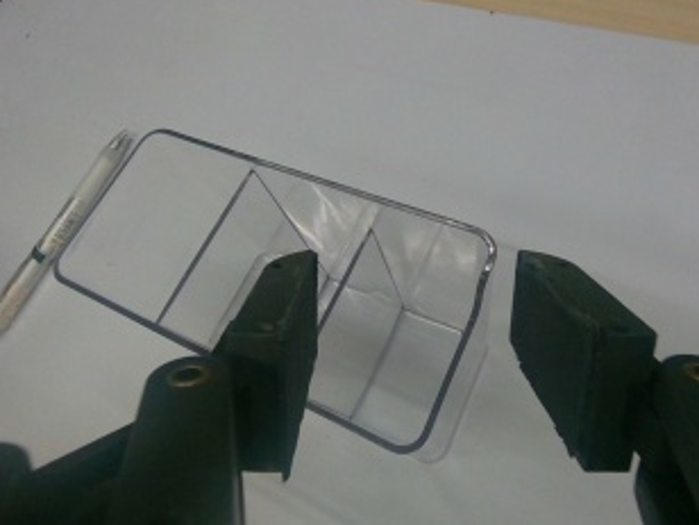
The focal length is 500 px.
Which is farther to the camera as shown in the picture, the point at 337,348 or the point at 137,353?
the point at 137,353

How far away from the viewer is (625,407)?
6.8 centimetres

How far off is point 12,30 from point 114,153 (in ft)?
0.631

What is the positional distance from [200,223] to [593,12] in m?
0.275

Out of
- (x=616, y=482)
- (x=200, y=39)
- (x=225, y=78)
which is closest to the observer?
(x=616, y=482)

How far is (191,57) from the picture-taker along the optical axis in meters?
0.342

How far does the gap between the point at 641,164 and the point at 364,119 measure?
0.483ft

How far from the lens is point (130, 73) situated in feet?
1.150

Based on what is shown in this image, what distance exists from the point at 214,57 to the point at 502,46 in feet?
0.620

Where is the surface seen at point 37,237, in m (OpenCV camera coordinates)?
(-0.190, -0.015, 0.307)

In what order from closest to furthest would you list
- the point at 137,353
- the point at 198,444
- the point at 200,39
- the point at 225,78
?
1. the point at 198,444
2. the point at 137,353
3. the point at 225,78
4. the point at 200,39

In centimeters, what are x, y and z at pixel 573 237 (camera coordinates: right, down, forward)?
(10.5, -1.2, 22.6)

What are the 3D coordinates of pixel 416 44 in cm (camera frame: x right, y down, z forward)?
(4.1, -13.3, 29.9)

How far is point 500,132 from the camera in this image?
0.259 meters

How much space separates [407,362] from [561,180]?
118 mm

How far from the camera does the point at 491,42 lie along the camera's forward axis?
0.286 meters

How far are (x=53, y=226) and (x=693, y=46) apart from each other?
1.219 feet

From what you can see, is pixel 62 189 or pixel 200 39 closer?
pixel 62 189

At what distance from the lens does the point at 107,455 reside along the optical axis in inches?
2.60

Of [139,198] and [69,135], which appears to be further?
[69,135]

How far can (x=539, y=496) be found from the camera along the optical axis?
0.620ft

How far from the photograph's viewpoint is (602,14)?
30.1 cm

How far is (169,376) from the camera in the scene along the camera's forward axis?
2.82 inches
